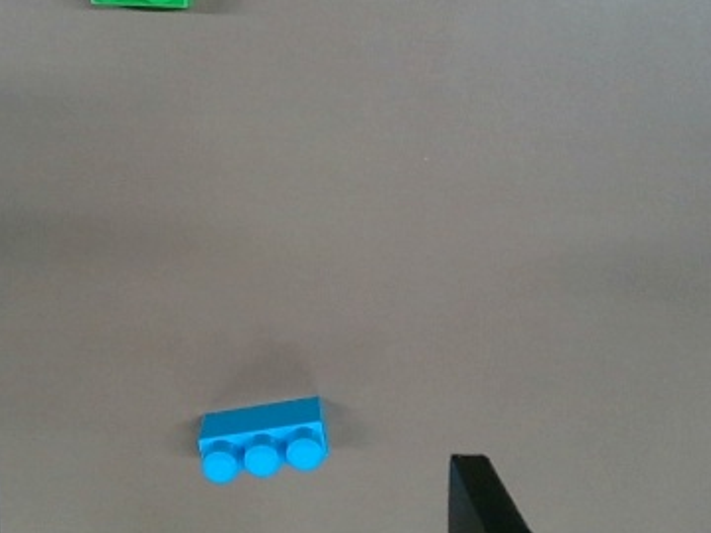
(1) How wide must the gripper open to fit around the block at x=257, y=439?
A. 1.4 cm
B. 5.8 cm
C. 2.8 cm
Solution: B
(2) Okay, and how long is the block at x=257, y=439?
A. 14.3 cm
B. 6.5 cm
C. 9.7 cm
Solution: C
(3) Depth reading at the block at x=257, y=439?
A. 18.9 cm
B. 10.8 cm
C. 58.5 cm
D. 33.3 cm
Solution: C
